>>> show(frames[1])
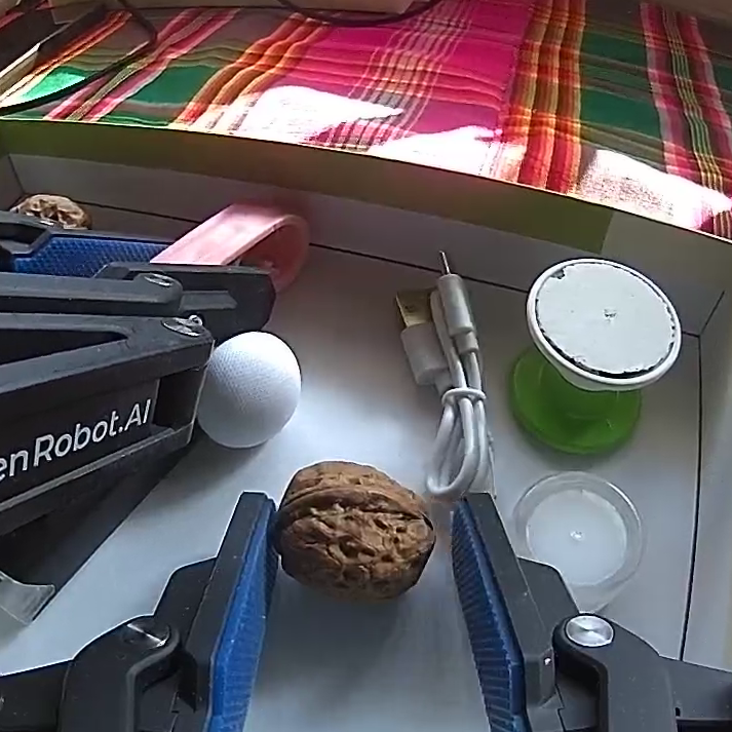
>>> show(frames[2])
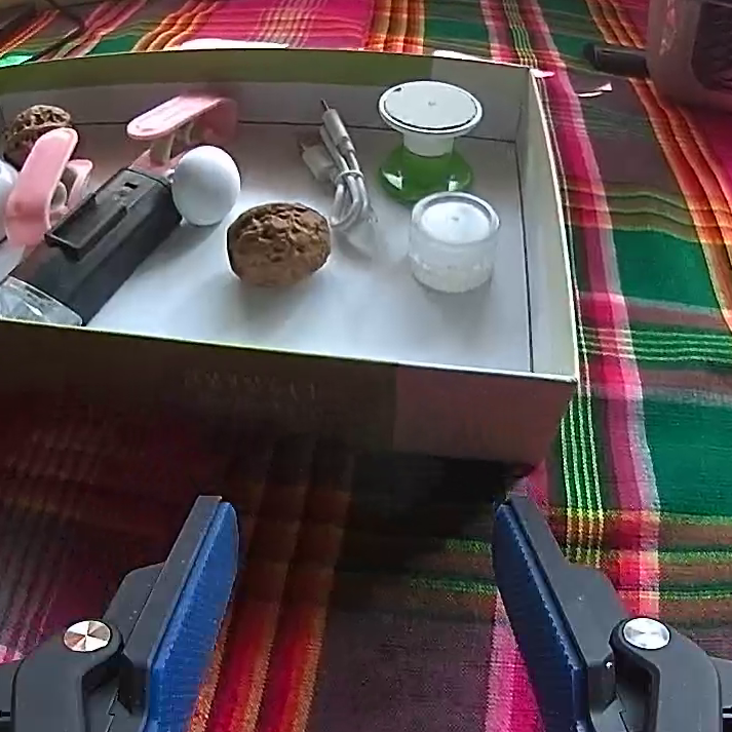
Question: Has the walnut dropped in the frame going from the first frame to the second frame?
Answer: No.

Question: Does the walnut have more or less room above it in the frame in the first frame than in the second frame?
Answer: More.

